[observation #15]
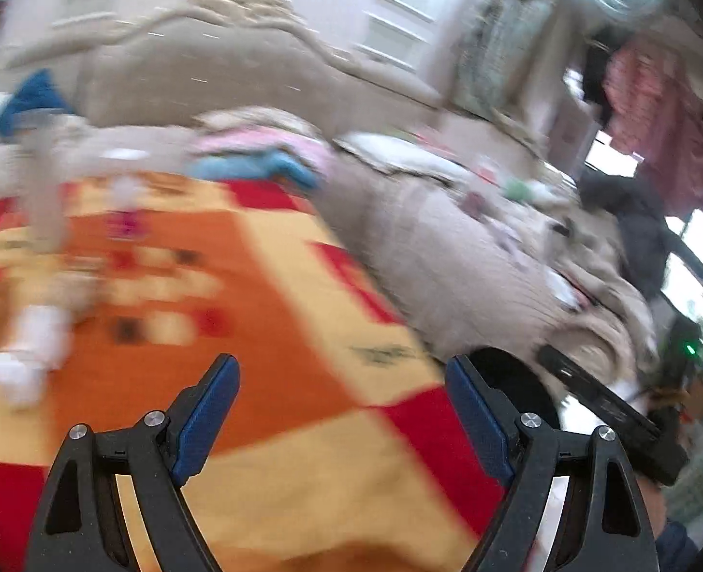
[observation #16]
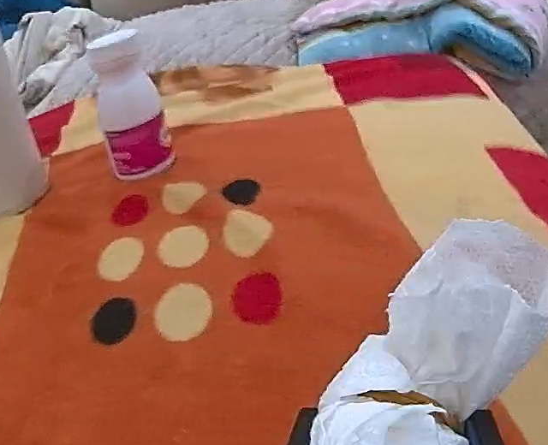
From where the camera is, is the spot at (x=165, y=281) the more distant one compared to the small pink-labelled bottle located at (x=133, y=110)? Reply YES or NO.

NO.

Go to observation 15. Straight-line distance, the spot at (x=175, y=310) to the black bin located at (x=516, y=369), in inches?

18.0 inches.

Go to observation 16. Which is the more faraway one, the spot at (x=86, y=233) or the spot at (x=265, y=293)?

The spot at (x=86, y=233).

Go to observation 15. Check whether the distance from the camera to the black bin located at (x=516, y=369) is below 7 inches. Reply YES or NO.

NO.

